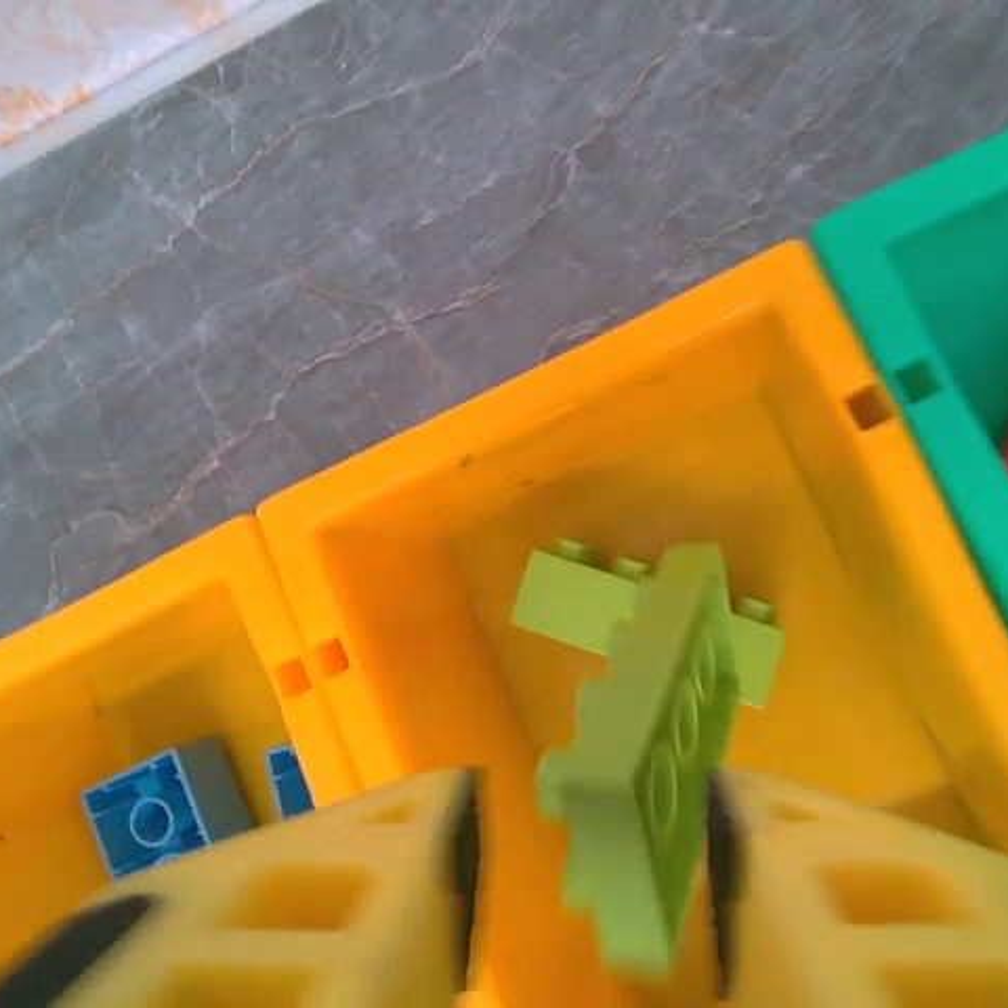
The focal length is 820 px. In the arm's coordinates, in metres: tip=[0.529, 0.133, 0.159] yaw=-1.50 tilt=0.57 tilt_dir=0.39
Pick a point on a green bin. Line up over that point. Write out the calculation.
Green bin: at (981, 526)
Going straight down, the gripper lands at: (595, 805)
Gap right in the picture: about 0.058 m
Gap up in the picture: about 0.034 m
Picture right, in the arm's axes = (cos(yaw), sin(yaw)) = (cos(-1.50), sin(-1.50)) = (0.071, -0.997)
Picture up, in the arm's axes = (-sin(yaw), cos(yaw)) = (0.997, 0.071)
Move = gap right * picture right + gap up * picture up = 0.058 * (0.071, -0.997) + 0.034 * (0.997, 0.071) = (0.038, -0.055) m
Goal = tip + move = (0.529, 0.133) + (0.038, -0.055) = (0.567, 0.078) m
Length of the move = sqrt(0.038^2 + (-0.055)^2) = 0.067 m
Lined up already (within 0.02 m)? 0.067 >= 0.02, so no
